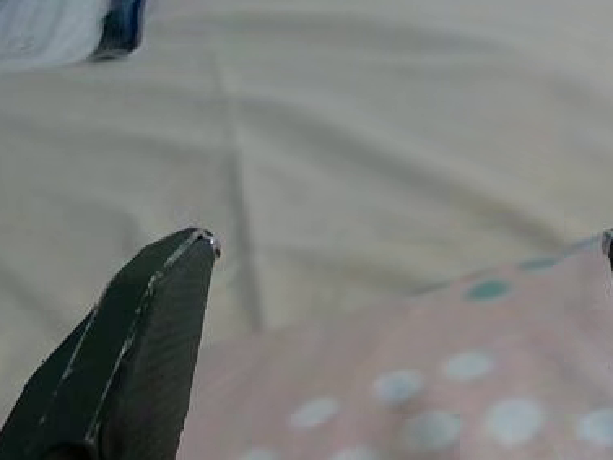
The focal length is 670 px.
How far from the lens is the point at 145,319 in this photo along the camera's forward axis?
82mm

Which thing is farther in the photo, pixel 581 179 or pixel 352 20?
pixel 352 20

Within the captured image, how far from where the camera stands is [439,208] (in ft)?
1.320

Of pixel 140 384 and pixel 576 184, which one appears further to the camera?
pixel 576 184

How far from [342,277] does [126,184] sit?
19.6 cm

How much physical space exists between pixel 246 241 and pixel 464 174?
145mm

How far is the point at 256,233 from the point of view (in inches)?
17.02

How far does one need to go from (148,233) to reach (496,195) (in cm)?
23.1

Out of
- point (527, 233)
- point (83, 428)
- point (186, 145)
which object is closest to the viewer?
point (83, 428)

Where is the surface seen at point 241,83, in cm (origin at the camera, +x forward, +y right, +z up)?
(53.7, -5.2, 11.9)

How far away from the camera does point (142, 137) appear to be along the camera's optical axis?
1.723ft

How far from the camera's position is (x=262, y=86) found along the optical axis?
0.526 metres

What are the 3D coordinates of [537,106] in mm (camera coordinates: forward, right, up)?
(444, 160, 85)

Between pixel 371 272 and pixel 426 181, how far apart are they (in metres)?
0.076

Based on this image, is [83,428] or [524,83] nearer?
[83,428]

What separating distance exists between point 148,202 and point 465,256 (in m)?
0.229

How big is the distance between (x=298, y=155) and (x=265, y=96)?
0.076 metres

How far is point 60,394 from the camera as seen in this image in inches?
2.91

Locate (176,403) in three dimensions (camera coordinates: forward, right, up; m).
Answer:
(0.094, -0.017, -0.023)

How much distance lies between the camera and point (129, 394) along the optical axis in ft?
0.252

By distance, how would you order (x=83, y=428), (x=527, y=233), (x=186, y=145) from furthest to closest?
(x=186, y=145), (x=527, y=233), (x=83, y=428)

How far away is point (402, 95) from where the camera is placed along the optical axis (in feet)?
1.565

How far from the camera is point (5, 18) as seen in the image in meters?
0.701
